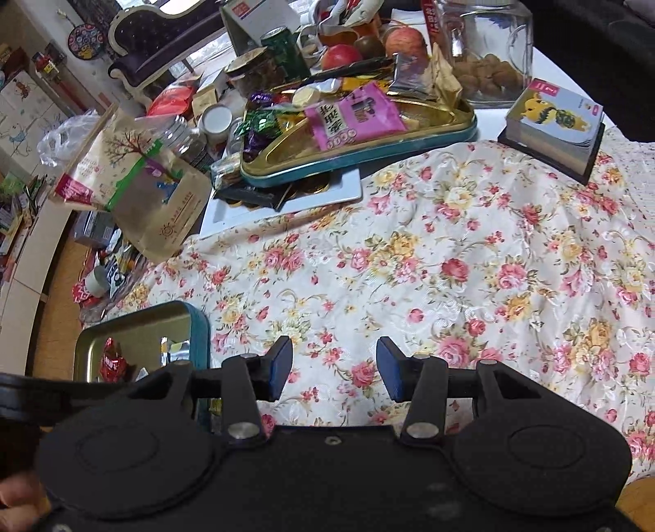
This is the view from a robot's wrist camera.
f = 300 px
- Find the distance between the brown paper bag at 160,197 and the tray at 201,327.
a) 16.3 inches
b) 7.9 inches
- b)
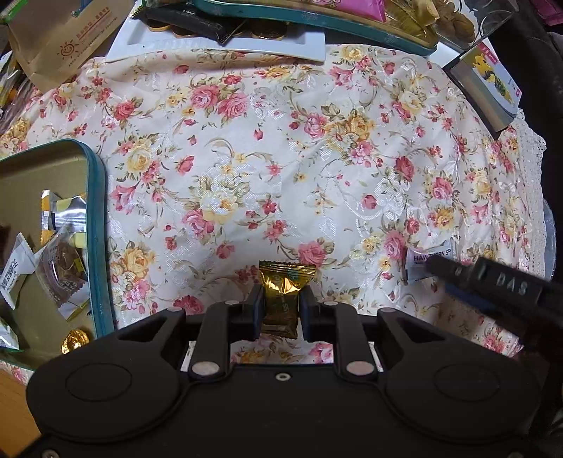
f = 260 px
- Find the distance between the small gold-wrapped candy at 283,299 and the flowered tablecloth at 281,158.
a) 4.8 inches
b) 12.3 inches
c) 7.7 inches
d) 3.0 inches
- a)
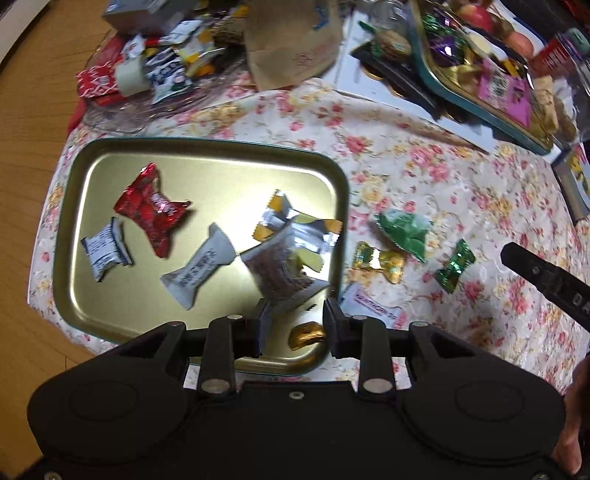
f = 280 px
- Find the distance between the gold candy at 379,260 and the spot at pixel 386,120.
a) 13.5 inches
b) 29.3 inches
c) 6.2 inches
d) 2.9 inches
- c)
